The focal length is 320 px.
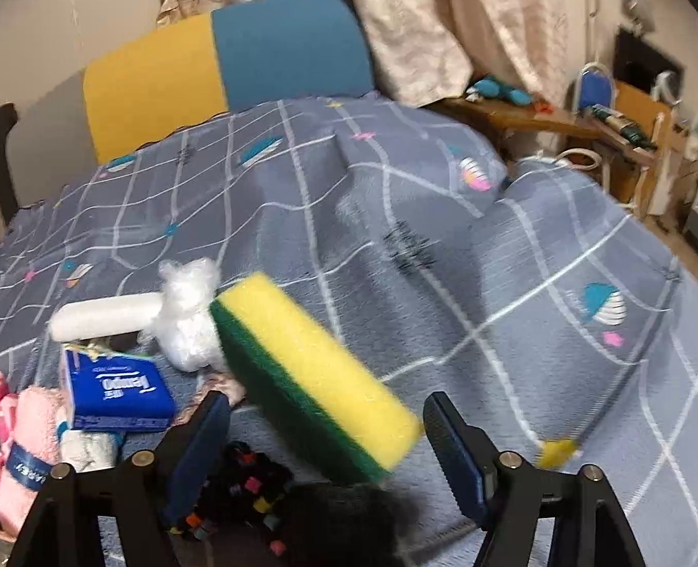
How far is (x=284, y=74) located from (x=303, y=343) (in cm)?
74.8

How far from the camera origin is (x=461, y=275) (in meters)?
0.21

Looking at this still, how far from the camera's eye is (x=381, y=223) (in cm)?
27.6

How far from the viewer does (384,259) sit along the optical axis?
0.23 meters

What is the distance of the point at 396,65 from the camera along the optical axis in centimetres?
67.6

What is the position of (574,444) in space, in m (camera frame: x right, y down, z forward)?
(0.136, 0.090, 0.132)

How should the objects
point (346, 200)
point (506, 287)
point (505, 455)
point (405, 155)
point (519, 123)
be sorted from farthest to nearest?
point (519, 123)
point (405, 155)
point (346, 200)
point (506, 287)
point (505, 455)

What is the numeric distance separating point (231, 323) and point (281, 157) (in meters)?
0.31

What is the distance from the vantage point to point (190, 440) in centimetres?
7.2

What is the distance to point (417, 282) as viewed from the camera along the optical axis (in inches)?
9.14

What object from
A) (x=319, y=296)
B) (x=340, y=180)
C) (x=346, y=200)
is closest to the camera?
(x=319, y=296)

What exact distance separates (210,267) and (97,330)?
0.322 ft

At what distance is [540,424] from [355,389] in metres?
0.13

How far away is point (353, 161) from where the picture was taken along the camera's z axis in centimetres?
29.9

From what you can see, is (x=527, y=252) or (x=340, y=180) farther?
(x=340, y=180)

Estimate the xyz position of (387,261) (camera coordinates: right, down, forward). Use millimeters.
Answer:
(29, -17, 237)

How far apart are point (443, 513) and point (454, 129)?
1.691ft

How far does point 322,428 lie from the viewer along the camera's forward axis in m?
0.10

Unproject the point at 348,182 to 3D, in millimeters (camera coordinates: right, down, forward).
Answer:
(0, -95, 284)

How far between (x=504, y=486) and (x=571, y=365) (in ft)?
0.56

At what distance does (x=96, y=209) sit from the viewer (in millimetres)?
406

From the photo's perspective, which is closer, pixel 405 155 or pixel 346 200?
pixel 346 200

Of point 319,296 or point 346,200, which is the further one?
point 346,200
